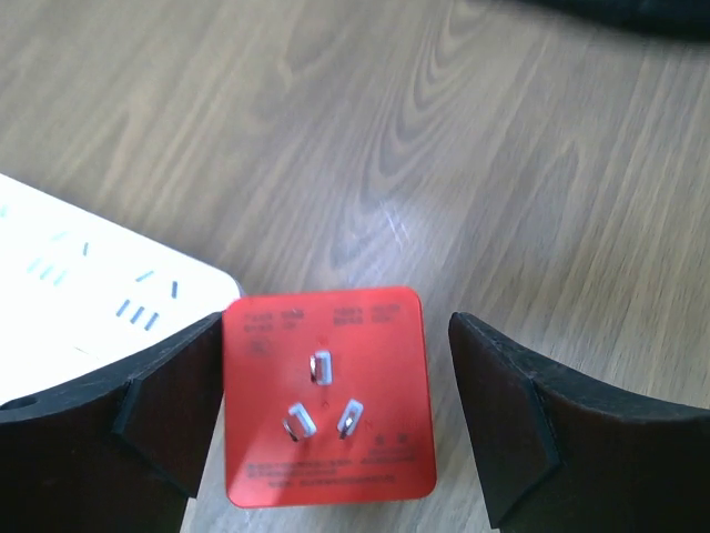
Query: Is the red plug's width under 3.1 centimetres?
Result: no
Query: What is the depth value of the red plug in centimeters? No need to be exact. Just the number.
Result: 12
